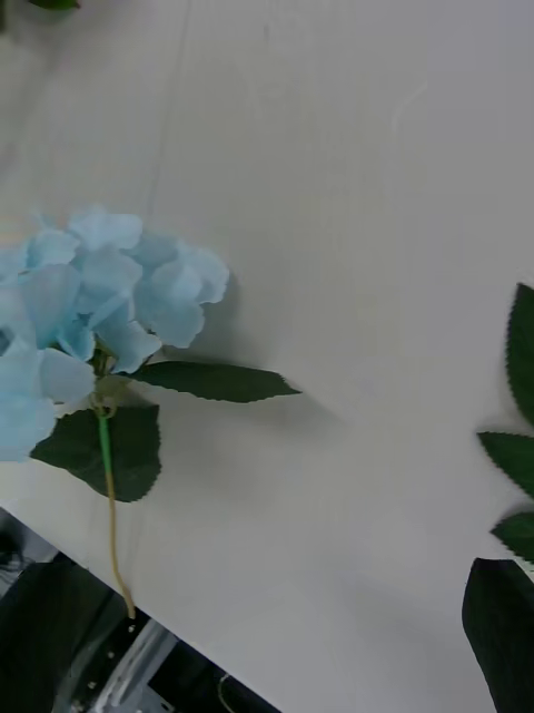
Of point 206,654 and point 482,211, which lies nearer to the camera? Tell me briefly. Point 482,211, I think.
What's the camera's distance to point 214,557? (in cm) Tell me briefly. 30 cm from the camera.
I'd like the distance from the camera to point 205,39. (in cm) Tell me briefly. 21 cm or so.
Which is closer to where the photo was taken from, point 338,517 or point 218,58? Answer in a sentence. Point 218,58 is closer to the camera.
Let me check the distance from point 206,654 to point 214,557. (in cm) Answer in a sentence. That's roughly 9 cm.
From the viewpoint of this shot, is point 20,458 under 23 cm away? yep
